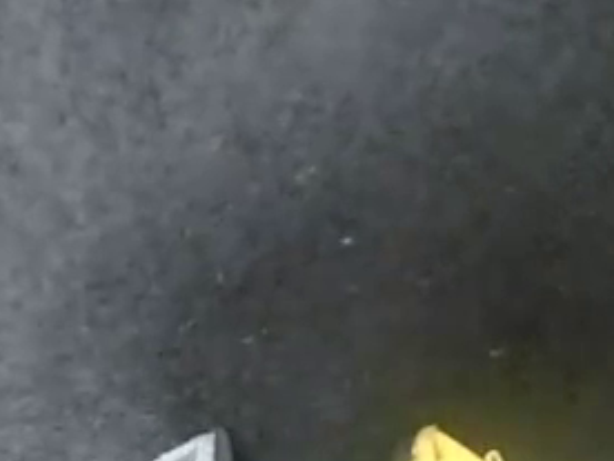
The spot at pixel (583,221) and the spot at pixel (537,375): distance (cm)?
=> They're about 2.4 cm apart.
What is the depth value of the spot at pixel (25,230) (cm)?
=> Close to 14.0 cm.
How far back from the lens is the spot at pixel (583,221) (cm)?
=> The camera is 13.6 cm from the spot at pixel (583,221).
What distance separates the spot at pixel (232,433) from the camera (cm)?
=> 15.1 cm or so.
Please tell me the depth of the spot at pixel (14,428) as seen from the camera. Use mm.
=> Maybe 152 mm.
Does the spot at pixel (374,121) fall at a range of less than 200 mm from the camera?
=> yes
